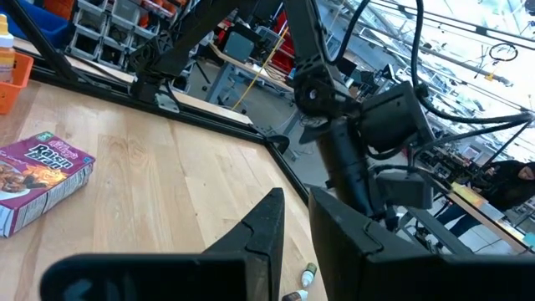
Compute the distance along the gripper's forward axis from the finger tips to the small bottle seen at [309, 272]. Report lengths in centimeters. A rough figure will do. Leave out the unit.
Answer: 24
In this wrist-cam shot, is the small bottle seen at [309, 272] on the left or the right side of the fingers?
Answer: right
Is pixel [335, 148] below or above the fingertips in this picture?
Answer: above
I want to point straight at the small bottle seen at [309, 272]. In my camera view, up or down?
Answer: down
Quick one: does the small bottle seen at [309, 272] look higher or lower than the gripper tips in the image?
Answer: lower
